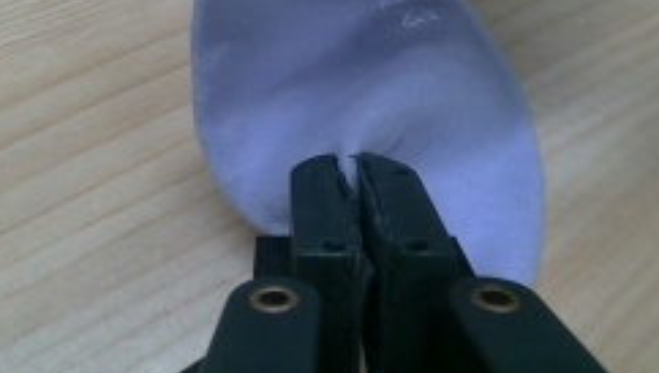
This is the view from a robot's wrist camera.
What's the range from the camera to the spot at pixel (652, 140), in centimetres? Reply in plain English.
Looks like 14.8 cm.

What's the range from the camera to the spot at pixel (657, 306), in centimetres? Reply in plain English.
Looks like 12.7 cm.

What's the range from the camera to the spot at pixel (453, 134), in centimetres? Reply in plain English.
Looks like 10.9 cm.

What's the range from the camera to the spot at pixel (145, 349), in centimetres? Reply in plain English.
Looks like 11.1 cm.

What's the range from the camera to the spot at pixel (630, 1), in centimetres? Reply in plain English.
Looks like 17.0 cm.

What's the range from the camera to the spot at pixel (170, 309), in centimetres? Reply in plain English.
Looks like 11.5 cm.

